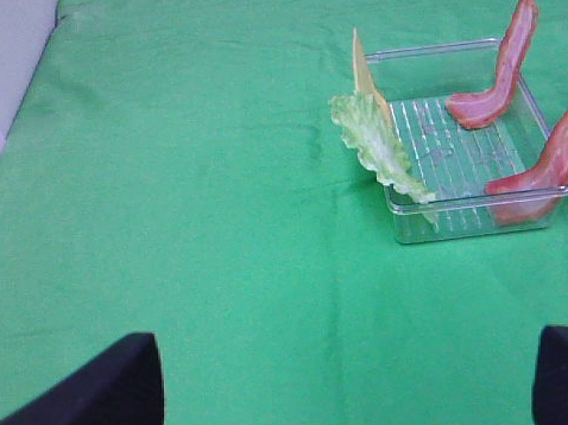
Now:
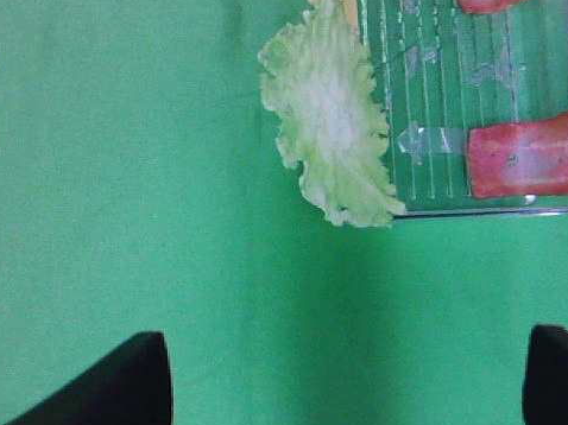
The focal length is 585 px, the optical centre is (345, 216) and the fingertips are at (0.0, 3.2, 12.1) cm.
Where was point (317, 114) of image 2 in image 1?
[368, 142]
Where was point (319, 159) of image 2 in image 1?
[370, 154]
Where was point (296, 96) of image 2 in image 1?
[353, 126]
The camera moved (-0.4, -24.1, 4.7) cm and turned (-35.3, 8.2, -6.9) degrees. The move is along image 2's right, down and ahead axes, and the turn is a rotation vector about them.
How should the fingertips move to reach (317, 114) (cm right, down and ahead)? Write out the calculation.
In image 1: (368, 142)
Lens distortion: small
With the camera's turn undone = (368, 142) rotated by (35.3, -8.2, 6.9) degrees = (314, -322)
Disparity in y = -322 - 114 = -436 px
Pixels from centre = -322 - 216 = -538 px
Depth = (focal length · move down - pixels from centre · move ahead) / disparity = (585 · (-24.1) - (-538) · 4.7) / (-436) = (-14098.5 - (-2528.6)) / (-436) = -11569.9 / (-436) = 26.5 cm
Right of the camera = (x - centre x) · depth / focal length = (317 - 345) · 26.5 / 585 = -1.3 cm
Down from the camera = (y - centre y) · depth / focal length = (114 - 216) · 26.5 / 585 = -4.6 cm
Offset = (right, down, depth) - fingertips = (-1.3, -4.6, 26.5) - (0.0, 3.2, 12.1) = (-1.3, -7.8, 14.4) cm
If I closed now, would that point be between the fingertips? no
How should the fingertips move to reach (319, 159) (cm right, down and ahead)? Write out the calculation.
In image 1: (370, 154)
Lens distortion: small
With the camera's turn undone = (370, 154) rotated by (35.3, -8.2, 6.9) degrees = (315, -300)
Disparity in y = -300 - 159 = -459 px
Pixels from centre = -300 - 216 = -516 px
Depth = (focal length · move down - pixels from centre · move ahead) / disparity = (585 · (-24.1) - (-516) · 4.7) / (-459) = (-14098.5 - (-2425.2)) / (-459) = -11673.3 / (-459) = 25.4 cm
Right of the camera = (x - centre x) · depth / focal length = (319 - 345) · 25.4 / 585 = -1.1 cm
Down from the camera = (y - centre y) · depth / focal length = (159 - 216) · 25.4 / 585 = -2.5 cm
Offset = (right, down, depth) - fingertips = (-1.1, -2.5, 25.4) - (0.0, 3.2, 12.1) = (-1.1, -5.7, 13.3) cm
If I closed now, would that point be between the fingertips? no
